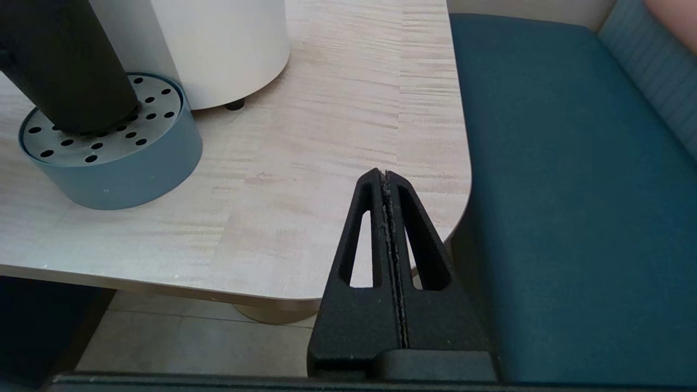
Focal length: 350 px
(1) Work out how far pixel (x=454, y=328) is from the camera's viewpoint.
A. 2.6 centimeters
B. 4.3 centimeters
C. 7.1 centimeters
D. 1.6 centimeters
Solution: C
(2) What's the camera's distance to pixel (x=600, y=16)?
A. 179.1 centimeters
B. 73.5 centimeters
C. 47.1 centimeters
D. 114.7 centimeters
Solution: D
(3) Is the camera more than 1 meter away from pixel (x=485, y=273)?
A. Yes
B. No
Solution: B
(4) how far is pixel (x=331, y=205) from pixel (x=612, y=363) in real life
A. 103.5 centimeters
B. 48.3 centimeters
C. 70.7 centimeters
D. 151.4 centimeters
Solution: B
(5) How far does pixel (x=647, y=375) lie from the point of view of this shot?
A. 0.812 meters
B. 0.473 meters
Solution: B
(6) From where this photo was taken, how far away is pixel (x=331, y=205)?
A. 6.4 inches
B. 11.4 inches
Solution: B
